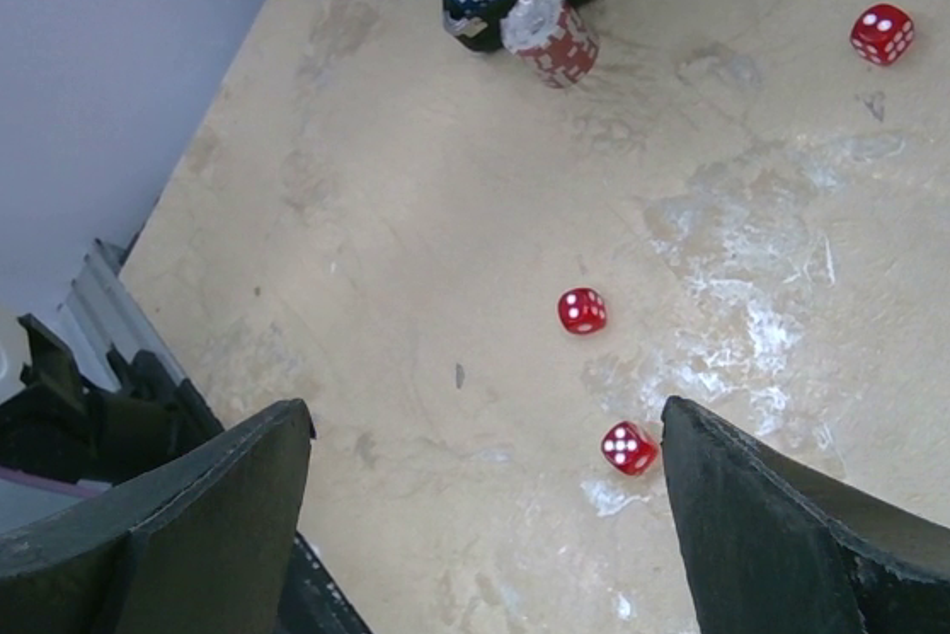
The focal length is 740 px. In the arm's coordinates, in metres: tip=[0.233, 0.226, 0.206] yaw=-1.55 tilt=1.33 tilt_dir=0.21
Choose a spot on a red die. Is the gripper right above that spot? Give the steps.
Red die: at (881, 34)
Going straight down, the gripper lands at: (780, 566)
Gap right in the image: about 0.086 m
Gap up in the image: about 0.197 m
Image right, in the arm's axes = (cos(yaw), sin(yaw)) = (cos(-1.55), sin(-1.55)) = (0.021, -1.000)
Image up, in the arm's axes = (-sin(yaw), cos(yaw)) = (1.000, 0.021)
Move = gap right * image right + gap up * image up = 0.086 * (0.021, -1.000) + 0.197 * (1.000, 0.021) = (0.199, -0.082) m
Goal = tip + move = (0.233, 0.226) + (0.199, -0.082) = (0.432, 0.144) m
Length of the move = sqrt(0.199^2 + (-0.082)^2) = 0.215 m
Lined up (within 0.02 m)? 0.215 >= 0.02, so no
